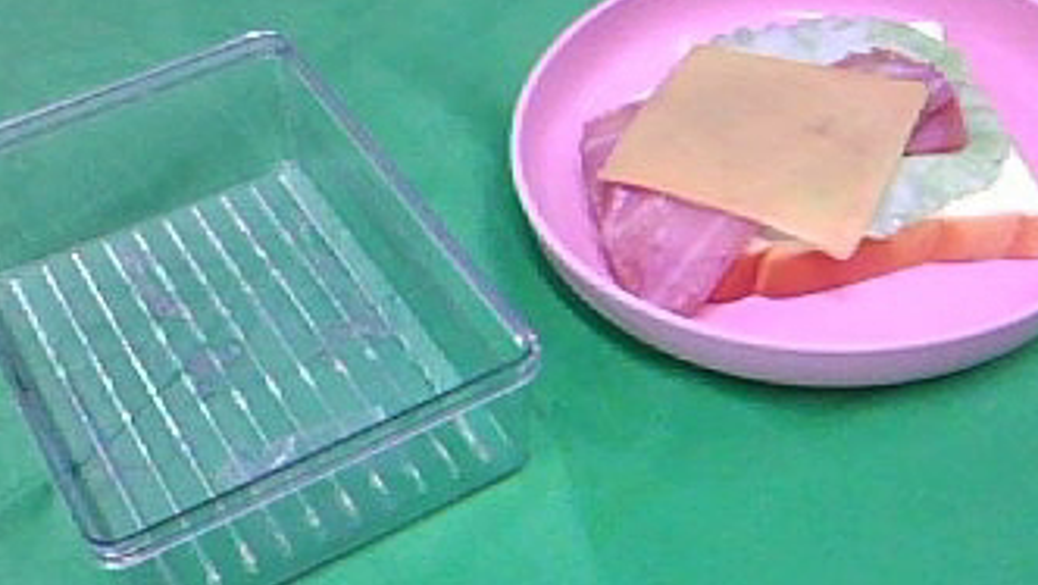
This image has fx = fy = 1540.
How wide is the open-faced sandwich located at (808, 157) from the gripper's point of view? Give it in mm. About 139 mm, judging by the image.
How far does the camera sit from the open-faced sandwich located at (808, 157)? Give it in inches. Close to 19.8 in.
